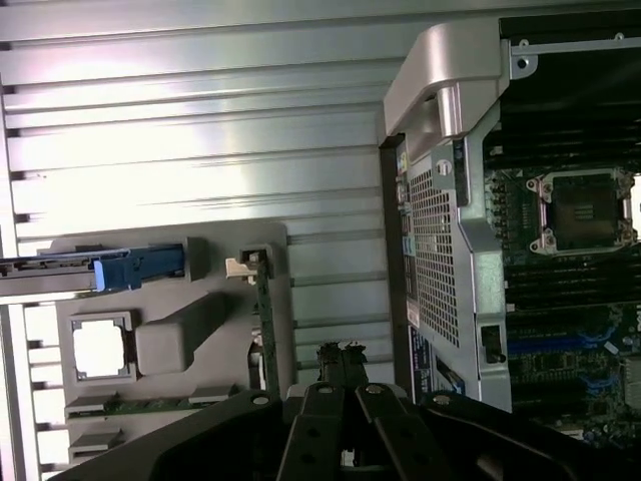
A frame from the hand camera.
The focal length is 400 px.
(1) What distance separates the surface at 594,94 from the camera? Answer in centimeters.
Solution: 31.5
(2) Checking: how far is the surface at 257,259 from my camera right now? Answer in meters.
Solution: 0.319
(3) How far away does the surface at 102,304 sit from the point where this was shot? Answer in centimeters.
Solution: 36.2
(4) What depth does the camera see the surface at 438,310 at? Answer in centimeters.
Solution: 26.7
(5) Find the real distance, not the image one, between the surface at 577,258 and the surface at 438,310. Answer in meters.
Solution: 0.178
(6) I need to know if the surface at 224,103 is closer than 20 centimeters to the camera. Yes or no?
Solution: no
